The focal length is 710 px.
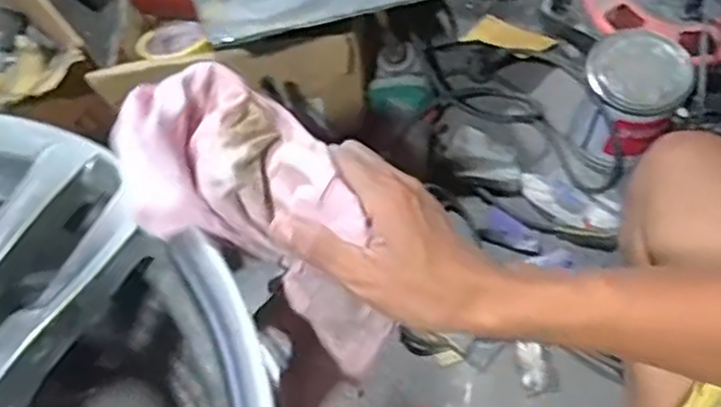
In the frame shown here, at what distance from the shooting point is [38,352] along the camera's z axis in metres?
0.41

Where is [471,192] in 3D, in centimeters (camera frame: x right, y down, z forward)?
(12.7, -1.3, 81.8)

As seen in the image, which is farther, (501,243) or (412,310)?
(501,243)

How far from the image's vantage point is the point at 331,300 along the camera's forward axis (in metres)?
0.45

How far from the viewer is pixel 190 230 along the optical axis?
41.6 cm

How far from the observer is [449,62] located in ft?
2.96

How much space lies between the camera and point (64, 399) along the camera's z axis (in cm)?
76.3

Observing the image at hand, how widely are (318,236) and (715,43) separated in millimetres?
610

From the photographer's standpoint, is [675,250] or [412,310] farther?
[675,250]

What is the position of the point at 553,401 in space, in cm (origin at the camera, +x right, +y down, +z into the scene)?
(19.6, 20.1, 72.5)

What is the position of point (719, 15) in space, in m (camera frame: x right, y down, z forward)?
(0.398, -0.208, 0.791)

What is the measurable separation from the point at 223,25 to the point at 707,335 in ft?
1.55

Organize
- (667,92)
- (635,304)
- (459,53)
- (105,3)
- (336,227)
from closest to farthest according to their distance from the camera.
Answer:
1. (635,304)
2. (336,227)
3. (667,92)
4. (459,53)
5. (105,3)

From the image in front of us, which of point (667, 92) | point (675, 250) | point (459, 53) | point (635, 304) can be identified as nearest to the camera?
point (635, 304)

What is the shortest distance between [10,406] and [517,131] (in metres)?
0.62

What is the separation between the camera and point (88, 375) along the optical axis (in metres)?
0.78

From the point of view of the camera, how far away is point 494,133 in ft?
2.78

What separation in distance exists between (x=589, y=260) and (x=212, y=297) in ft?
1.64

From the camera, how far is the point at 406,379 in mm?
733

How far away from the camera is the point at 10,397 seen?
0.41 metres

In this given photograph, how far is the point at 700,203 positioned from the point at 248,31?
1.311ft

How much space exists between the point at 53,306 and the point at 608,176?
0.61 metres

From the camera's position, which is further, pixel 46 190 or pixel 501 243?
pixel 501 243
